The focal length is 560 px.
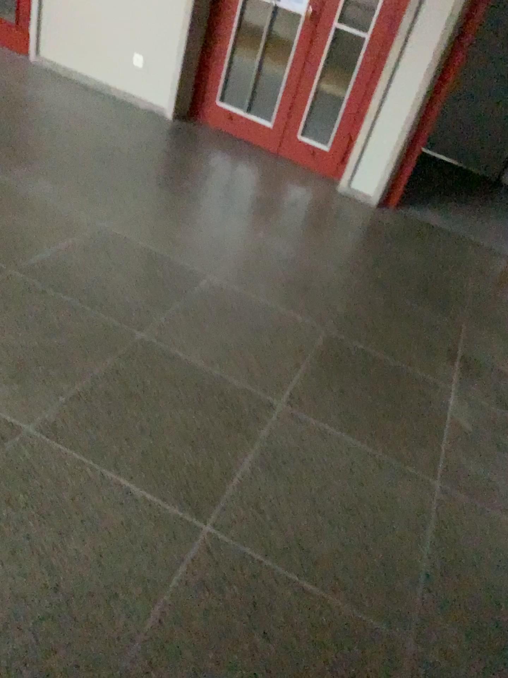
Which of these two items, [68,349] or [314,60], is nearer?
[68,349]

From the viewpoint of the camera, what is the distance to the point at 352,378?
8.50 ft

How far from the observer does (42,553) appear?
1.54 meters

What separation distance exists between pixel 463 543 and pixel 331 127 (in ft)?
11.7

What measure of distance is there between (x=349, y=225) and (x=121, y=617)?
10.6 feet

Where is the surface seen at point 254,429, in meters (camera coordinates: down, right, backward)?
(0.37, 0.00, -2.15)

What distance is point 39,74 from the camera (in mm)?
4965

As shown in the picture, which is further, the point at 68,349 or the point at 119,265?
the point at 119,265

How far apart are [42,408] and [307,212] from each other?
2.66m

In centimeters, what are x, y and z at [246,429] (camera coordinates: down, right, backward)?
(37, -3, -214)

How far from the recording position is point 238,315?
109 inches

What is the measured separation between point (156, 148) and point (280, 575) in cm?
351

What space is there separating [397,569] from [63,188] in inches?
108

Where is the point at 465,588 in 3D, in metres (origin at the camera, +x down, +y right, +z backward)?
(0.83, 0.69, -1.82)

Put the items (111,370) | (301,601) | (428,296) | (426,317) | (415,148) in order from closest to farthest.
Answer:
1. (301,601)
2. (111,370)
3. (426,317)
4. (428,296)
5. (415,148)

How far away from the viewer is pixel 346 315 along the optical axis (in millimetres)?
3053

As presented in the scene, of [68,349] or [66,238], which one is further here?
[66,238]

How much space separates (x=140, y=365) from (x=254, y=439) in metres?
0.56

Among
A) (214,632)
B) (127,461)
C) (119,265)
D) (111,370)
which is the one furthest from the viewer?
(119,265)

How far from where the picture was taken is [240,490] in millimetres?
1901

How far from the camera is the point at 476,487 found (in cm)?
221

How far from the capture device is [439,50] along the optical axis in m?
3.89

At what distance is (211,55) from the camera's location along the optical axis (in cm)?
478
